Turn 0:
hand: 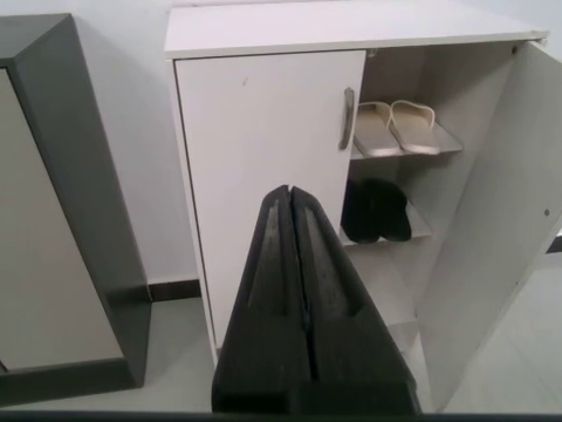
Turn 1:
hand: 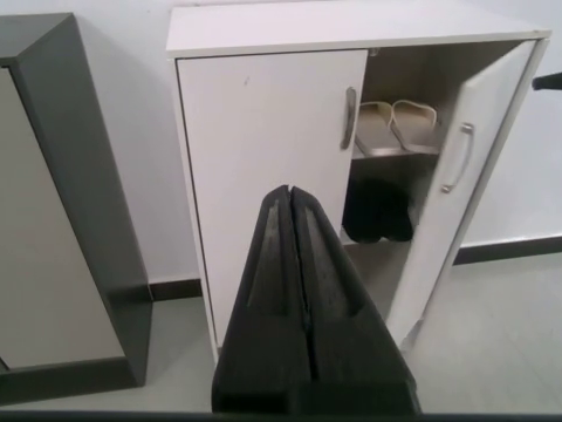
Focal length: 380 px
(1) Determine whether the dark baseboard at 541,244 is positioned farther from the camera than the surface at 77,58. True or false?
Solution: true
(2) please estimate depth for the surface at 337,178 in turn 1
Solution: about 24.8 in
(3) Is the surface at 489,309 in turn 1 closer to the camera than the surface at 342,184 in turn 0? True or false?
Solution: false
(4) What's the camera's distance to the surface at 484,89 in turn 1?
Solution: about 20.3 in
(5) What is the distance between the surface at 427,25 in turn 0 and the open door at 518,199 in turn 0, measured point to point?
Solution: about 11.8 in
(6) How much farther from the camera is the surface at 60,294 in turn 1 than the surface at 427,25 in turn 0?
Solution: 3.5 in
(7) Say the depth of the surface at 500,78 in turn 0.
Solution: about 24.0 in
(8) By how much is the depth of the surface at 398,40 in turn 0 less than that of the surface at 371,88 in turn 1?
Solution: 11.8 in
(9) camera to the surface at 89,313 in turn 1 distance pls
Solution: about 27.9 in
